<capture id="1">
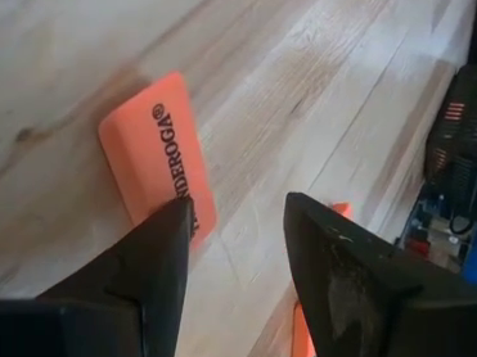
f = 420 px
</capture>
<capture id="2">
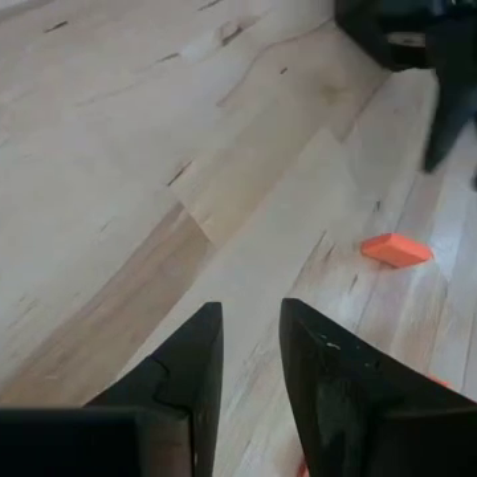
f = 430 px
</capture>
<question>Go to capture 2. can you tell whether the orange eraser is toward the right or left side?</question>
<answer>Right</answer>
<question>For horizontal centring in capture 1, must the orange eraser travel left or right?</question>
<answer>Right</answer>
